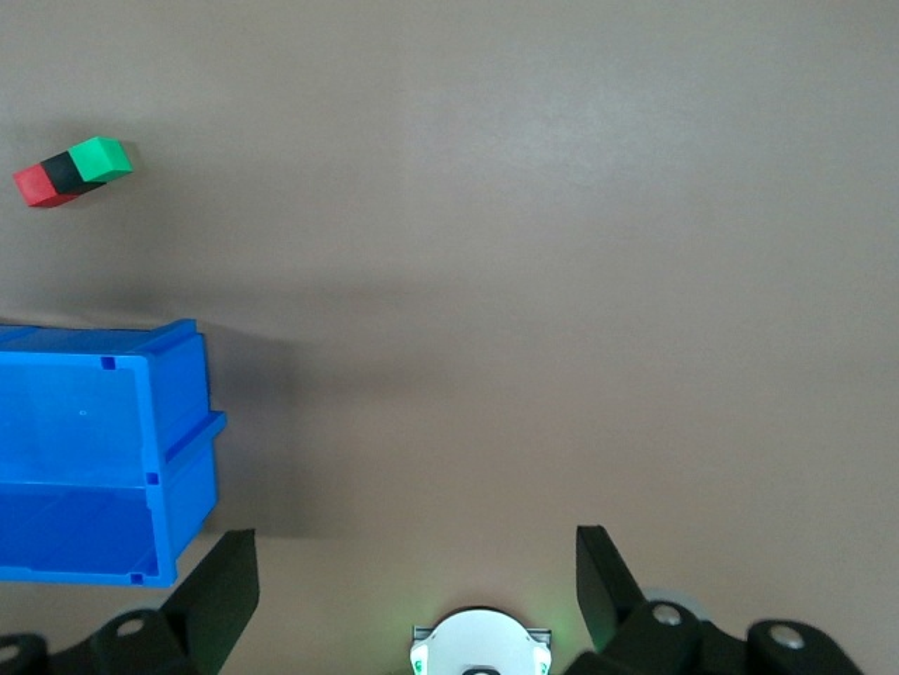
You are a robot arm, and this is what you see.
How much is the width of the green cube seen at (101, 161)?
Approx. 1.9 inches

